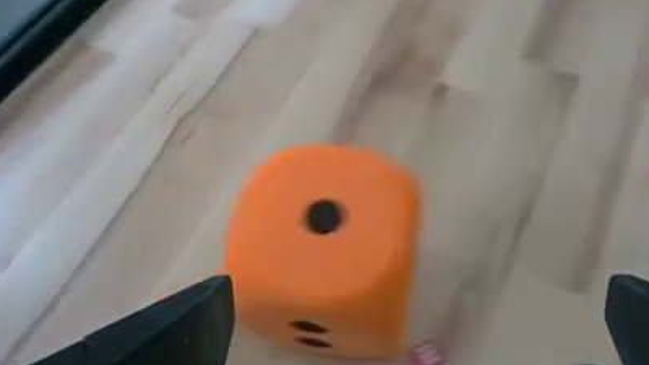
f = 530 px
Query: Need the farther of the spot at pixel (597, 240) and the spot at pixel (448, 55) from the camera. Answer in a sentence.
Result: The spot at pixel (448, 55) is the farther one.
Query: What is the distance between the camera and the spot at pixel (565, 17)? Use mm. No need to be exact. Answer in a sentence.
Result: The spot at pixel (565, 17) sits about 378 mm away.
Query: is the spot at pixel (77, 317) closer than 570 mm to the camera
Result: yes
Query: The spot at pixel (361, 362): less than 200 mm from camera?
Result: no
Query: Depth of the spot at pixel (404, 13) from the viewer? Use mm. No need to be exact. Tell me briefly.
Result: 397 mm or so.
